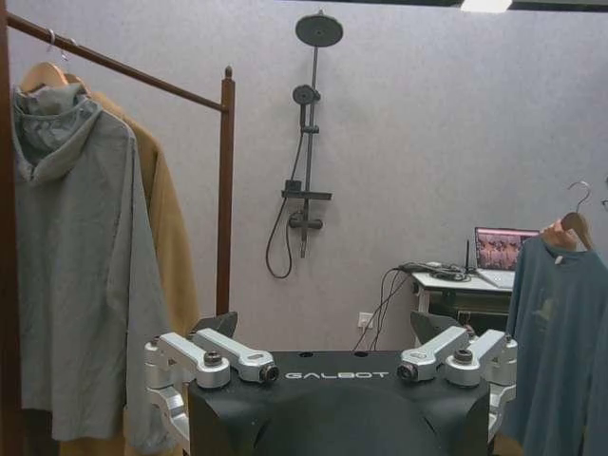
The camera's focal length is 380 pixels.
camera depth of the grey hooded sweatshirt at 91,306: 74.4 cm
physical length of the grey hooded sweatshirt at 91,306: 67.2 cm
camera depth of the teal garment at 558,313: 105.3 cm
